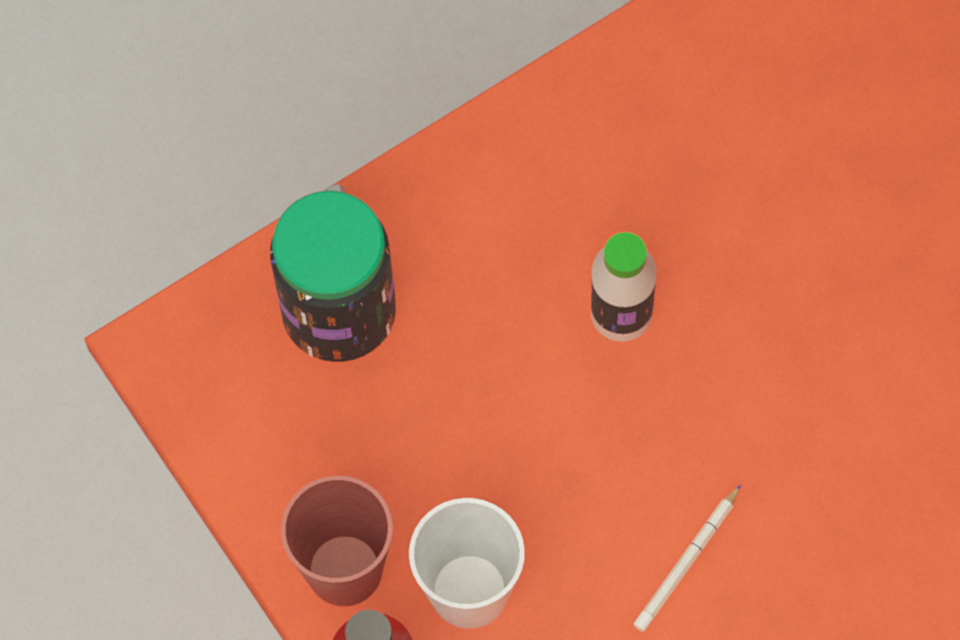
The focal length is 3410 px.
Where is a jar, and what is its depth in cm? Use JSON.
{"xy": [333, 276], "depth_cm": 236.9}
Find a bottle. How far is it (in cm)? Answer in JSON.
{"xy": [623, 288], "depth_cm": 240.8}
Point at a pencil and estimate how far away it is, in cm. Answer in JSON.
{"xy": [686, 561], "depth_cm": 242.4}
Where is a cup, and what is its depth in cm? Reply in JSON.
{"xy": [338, 538], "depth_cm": 244.0}
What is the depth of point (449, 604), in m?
2.33
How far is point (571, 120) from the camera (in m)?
2.56
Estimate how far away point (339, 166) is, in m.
3.21
